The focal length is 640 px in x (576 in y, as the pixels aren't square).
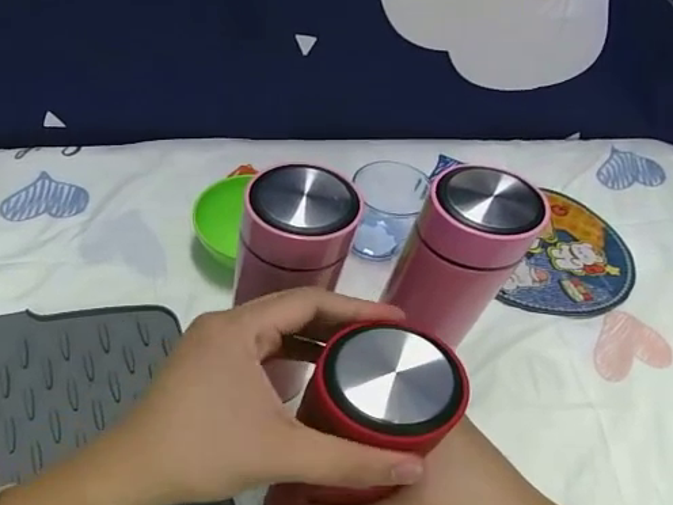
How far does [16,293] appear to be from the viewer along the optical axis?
19.79 inches

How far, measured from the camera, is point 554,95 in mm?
745

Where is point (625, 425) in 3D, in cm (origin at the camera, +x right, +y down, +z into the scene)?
(22.5, 15.3, 53.2)

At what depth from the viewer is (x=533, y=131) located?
0.79 m

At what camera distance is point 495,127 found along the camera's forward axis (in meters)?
0.78

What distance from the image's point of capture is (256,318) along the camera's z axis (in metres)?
0.26

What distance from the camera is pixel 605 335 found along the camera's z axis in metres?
0.59

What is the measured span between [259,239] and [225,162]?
367 mm

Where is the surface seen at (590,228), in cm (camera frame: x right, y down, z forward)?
(24.7, -2.4, 68.7)

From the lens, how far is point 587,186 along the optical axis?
73.1 cm

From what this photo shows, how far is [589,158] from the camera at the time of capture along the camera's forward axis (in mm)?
766

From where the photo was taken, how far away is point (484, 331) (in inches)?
22.34

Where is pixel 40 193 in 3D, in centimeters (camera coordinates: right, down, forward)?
(-28.6, -6.5, 58.9)
